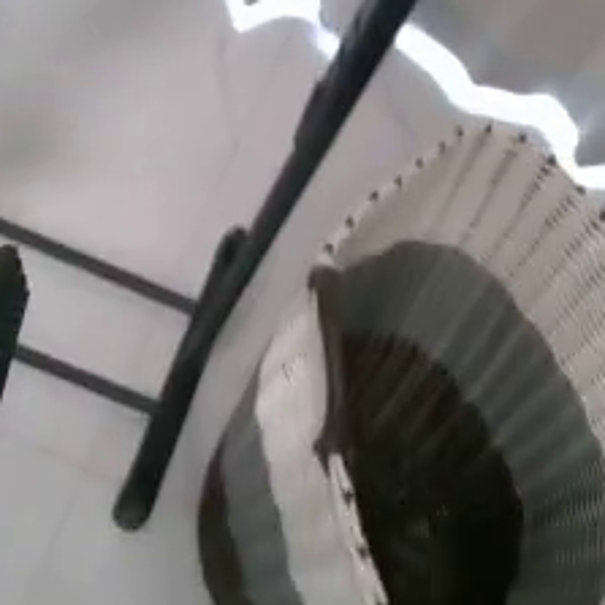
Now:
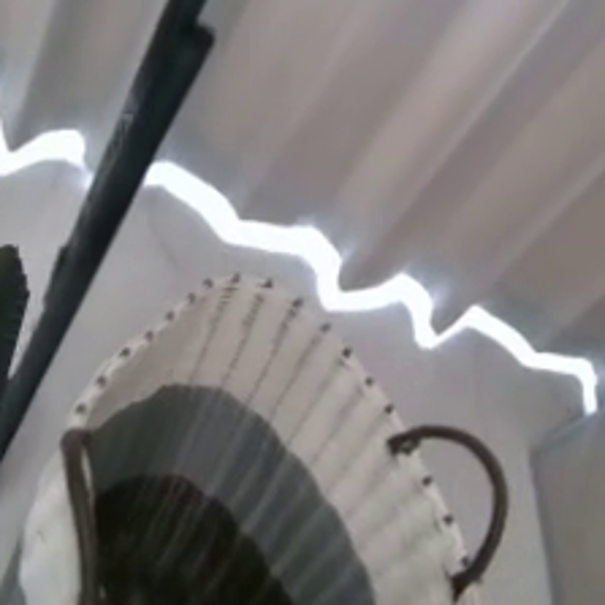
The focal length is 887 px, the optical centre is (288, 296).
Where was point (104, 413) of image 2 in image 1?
[348, 257]
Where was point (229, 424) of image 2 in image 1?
[463, 285]
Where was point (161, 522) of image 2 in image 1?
[383, 379]
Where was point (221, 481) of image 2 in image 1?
[448, 344]
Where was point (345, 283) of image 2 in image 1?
[582, 158]
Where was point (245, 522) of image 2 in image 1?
[470, 387]
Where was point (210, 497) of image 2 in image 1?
[435, 360]
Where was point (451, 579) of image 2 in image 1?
out of view
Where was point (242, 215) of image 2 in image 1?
[478, 80]
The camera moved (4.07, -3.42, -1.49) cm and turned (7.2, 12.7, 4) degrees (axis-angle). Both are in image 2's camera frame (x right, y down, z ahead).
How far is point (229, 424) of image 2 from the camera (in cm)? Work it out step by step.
Match in image 1: (463, 285)
Lens distortion: small
Corrected for the turn = (463, 285) rotated by (-7.2, -12.7, -4) degrees = (267, 391)
Shift in x = 267 - 229 = 38 px
Pixels from centre = 267 - 288 = -21 px
Depth = (focal length · move right - pixels from centre · move ahead) / shift = (887 · 4.07 - (-21) · (-1.49)) / 38 = (3610.09 - 31.29) / 38 = 3578.8 / 38 = 94.2 cm
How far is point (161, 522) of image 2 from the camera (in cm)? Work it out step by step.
Match in image 1: (383, 379)
Lens distortion: small
Corrected for the turn = (383, 379) rotated by (-7.2, -12.7, -4) degrees = (195, 494)
Shift in x = 195 - 161 = 34 px
Pixels from centre = 195 - 288 = -93 px
Depth = (focal length · move right - pixels from centre · move ahead) / shift = (887 · 4.07 - (-93) · (-1.49)) / 34 = (3610.09 - 138.57) / 34 = 3471.52 / 34 = 102.1 cm
